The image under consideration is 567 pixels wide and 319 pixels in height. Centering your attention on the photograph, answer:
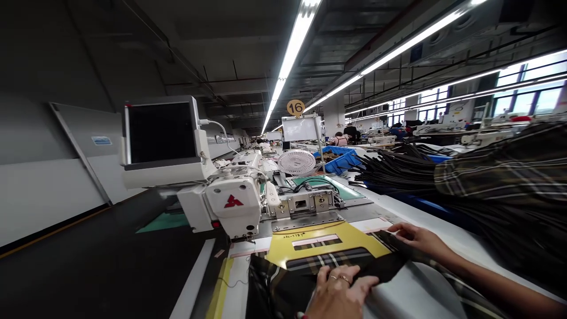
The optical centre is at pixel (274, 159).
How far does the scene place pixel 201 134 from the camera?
30.3 cm

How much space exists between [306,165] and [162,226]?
0.670m

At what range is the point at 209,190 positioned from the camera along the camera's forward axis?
283mm

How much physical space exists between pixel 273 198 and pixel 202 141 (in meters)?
0.237

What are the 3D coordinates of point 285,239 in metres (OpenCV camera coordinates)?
(0.029, 0.285, 0.380)

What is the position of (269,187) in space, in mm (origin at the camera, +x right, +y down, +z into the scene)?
(-14, 98, 381)

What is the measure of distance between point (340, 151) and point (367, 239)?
140.1cm

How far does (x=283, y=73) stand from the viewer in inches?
79.14

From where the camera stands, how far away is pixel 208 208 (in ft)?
0.978

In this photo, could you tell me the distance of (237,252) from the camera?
357 mm

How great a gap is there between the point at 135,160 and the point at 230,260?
0.372 meters

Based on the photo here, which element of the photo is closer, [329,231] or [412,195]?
[329,231]

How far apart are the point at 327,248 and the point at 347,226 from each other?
0.112 metres

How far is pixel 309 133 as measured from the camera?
3.465 feet

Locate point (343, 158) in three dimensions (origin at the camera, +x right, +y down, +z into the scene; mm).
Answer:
(661, -25, 1370)

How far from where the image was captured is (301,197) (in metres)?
0.465

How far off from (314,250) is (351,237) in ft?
0.370

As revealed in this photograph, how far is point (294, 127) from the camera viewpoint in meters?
1.012

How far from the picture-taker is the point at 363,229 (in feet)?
1.298
